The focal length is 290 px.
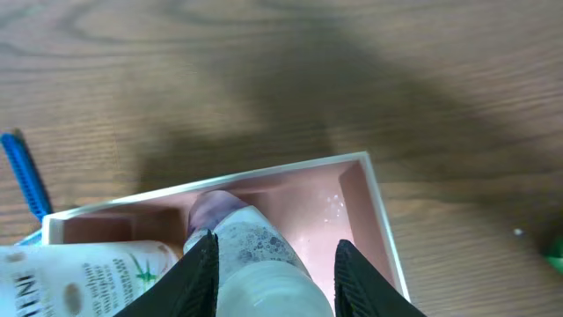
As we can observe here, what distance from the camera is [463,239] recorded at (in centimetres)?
23.7

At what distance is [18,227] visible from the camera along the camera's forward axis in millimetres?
253

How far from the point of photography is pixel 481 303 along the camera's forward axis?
8.91 inches

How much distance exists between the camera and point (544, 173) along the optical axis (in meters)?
0.246

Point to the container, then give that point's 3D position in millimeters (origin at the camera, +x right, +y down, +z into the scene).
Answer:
(339, 207), at (52, 43, 244)

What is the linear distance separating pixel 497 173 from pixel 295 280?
24.9 centimetres

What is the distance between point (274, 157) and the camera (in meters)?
0.258

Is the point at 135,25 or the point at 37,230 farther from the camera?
the point at 135,25

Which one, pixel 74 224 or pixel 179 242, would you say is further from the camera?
pixel 179 242

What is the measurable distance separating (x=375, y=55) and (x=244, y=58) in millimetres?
128

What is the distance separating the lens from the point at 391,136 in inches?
10.18

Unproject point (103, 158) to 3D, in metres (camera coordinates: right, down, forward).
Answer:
(-0.163, 0.002, 0.264)

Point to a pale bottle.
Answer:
(251, 251)

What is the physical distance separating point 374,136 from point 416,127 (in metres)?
0.040

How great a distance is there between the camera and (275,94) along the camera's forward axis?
10.68 inches

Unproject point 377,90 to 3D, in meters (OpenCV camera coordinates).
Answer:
(0.093, -0.063, 0.268)

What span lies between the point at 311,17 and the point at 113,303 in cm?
28.4

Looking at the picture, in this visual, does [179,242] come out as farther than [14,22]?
No

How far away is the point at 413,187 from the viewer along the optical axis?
248 mm
